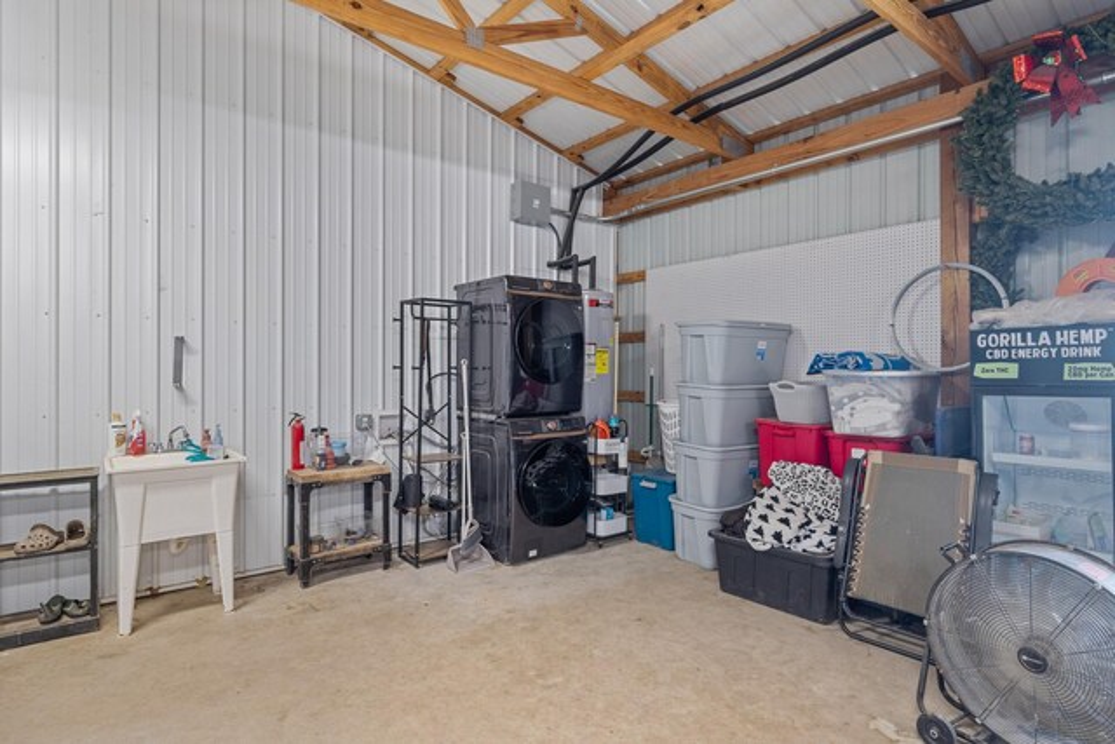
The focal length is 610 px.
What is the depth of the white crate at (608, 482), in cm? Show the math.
Endpoints: (593, 482), (628, 482)
Actual size ~ 25.9 cm
Apparent size = 628 - 593 = 35 px
Depth = focal length * actual size / apparent size = 610 * 25.9 / 35 = 451.4 cm
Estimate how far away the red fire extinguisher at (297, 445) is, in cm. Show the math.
Endpoints: (296, 413), (298, 470)
Actual size ~ 35.6 cm
Apparent size = sqrt((298 - 296)**2 + (470 - 413)**2) = 57 px
Depth = focal length * actual size / apparent size = 610 * 35.6 / 57 = 381.0 cm
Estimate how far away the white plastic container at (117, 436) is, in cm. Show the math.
Endpoints: (118, 413), (118, 455)
Actual size ~ 22.2 cm
Apparent size = 455 - 413 = 42 px
Depth = focal length * actual size / apparent size = 610 * 22.2 / 42 = 322.4 cm
